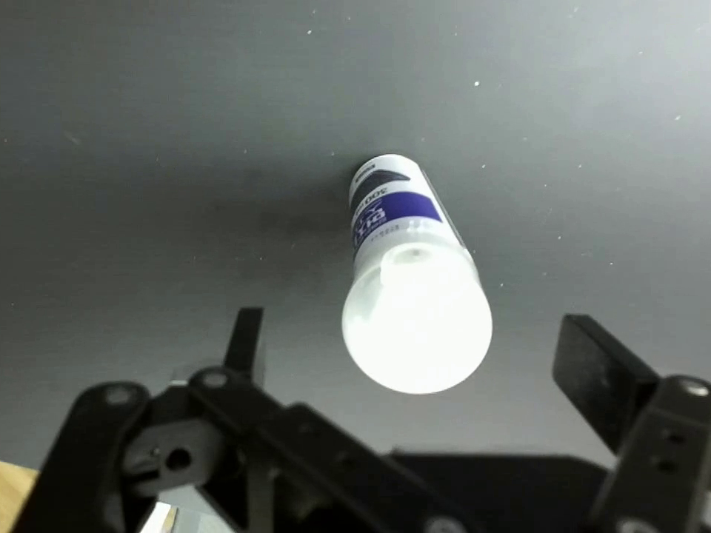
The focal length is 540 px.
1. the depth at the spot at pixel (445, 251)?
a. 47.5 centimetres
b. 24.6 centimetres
b
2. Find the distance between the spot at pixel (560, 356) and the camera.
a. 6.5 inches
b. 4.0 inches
a
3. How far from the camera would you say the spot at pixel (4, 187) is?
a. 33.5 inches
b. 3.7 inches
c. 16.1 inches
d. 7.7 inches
c
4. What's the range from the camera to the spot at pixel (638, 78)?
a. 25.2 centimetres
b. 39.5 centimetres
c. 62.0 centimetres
b
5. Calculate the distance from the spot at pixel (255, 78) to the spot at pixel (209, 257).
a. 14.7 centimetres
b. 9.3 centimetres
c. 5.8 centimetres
a
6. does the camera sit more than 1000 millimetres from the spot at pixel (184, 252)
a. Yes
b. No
b
